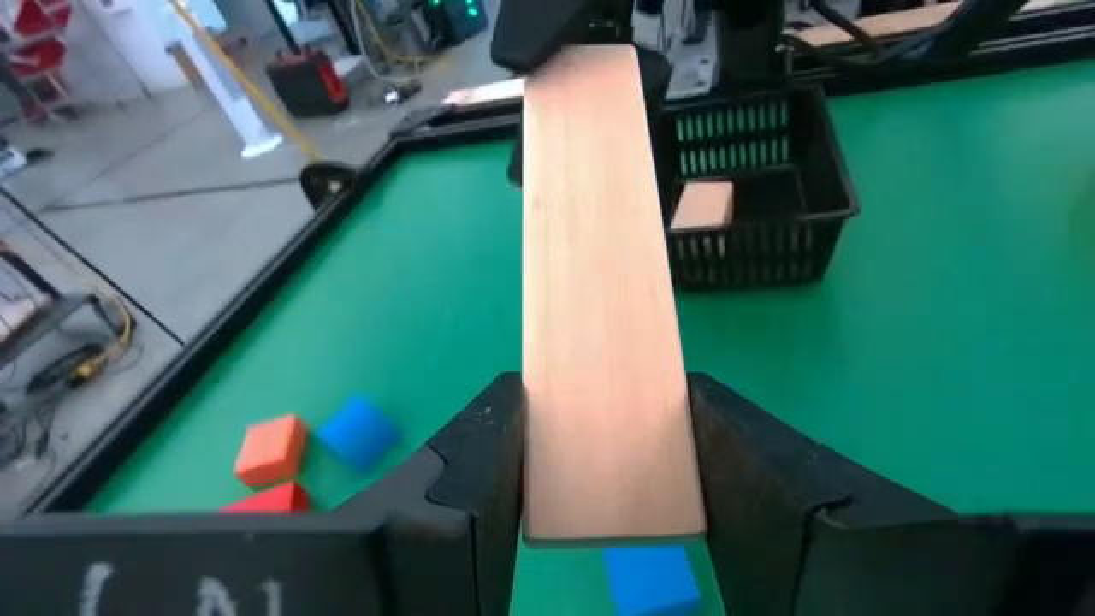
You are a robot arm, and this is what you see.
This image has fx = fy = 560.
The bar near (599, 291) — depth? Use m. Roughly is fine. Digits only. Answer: 0.11
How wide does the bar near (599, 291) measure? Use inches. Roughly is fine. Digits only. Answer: 1
